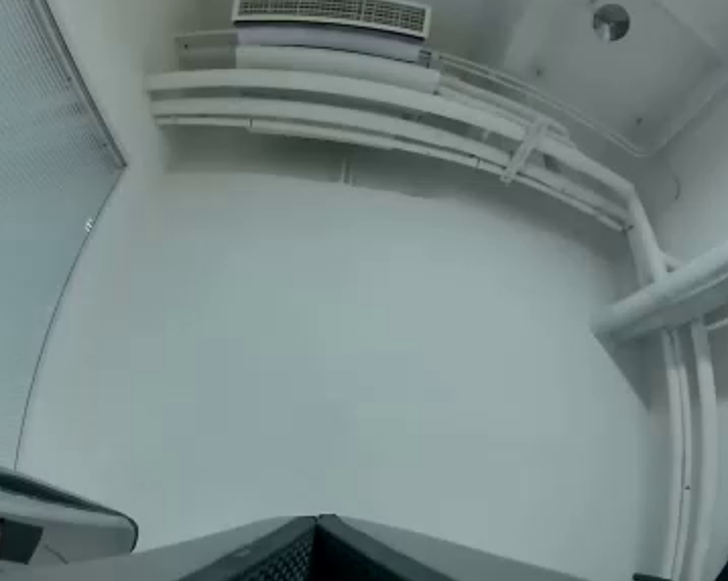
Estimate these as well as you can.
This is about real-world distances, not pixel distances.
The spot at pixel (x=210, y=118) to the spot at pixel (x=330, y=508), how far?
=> 6.9 feet
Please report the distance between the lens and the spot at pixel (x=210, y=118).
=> 5.3 feet
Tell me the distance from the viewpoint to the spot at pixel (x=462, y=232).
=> 6.1 feet
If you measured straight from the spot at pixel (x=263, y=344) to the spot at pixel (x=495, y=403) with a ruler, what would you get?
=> 3.7 feet
